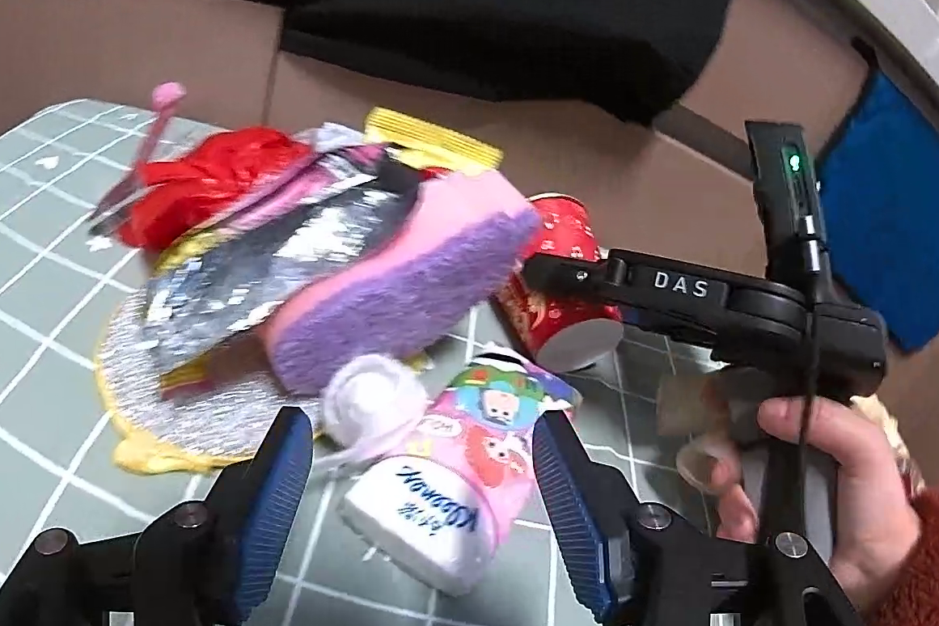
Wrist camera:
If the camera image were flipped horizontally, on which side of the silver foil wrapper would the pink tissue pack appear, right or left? Left.
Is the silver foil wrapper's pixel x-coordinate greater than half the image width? No.
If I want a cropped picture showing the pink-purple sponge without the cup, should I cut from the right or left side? Right.
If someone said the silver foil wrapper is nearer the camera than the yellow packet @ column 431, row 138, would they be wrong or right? Right.
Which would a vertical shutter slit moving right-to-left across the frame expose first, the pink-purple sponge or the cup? The cup.
